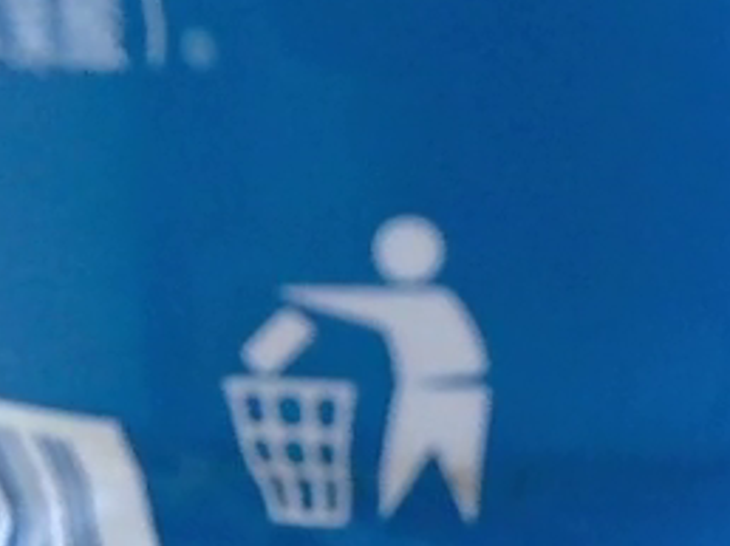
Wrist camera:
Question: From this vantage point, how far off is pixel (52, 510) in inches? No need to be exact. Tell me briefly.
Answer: Pixel (52, 510) sits about 2 inches away.

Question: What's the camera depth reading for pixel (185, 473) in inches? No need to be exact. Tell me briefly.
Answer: Around 2 inches.

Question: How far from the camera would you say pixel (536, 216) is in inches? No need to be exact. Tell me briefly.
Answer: I'd estimate 2 inches.

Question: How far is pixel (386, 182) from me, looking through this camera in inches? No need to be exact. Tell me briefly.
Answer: Close to 2 inches.

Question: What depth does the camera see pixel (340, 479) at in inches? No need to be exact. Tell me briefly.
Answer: Roughly 2 inches.

